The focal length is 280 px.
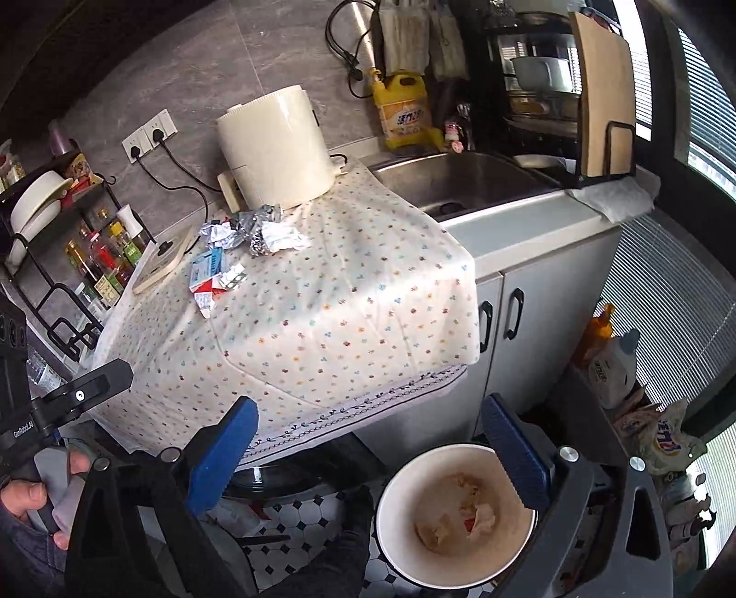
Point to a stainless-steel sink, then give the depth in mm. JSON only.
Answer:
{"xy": [460, 177], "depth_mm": 634}

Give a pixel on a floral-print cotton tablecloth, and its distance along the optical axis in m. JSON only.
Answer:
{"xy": [331, 318], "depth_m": 0.321}

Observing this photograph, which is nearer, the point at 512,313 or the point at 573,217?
the point at 573,217

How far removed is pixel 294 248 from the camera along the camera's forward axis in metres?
0.437

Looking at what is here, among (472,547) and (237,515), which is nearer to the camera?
(472,547)

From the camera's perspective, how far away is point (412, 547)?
15.16 inches

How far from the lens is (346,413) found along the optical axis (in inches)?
18.69

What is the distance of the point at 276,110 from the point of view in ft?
1.326

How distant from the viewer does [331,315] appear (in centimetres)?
32.0

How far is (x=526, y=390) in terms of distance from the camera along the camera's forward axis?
73.1 centimetres

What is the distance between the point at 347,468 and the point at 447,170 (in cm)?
89.7

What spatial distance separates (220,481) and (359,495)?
109.6cm

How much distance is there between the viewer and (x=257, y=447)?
47.2cm

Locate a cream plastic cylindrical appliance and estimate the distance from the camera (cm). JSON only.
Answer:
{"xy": [276, 147], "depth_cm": 45.4}

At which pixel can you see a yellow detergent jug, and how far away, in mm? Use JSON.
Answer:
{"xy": [405, 113], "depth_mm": 598}

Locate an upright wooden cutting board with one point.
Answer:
(603, 92)

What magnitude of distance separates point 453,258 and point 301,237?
0.796 feet

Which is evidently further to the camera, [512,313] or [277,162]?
[277,162]

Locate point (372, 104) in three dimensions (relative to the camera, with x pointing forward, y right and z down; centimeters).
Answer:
(62.8, 1.3, -58.8)

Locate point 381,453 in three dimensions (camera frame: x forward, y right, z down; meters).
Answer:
(0.754, 0.040, 0.400)

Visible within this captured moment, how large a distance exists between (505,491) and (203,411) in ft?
1.703

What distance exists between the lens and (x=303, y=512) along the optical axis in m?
0.946
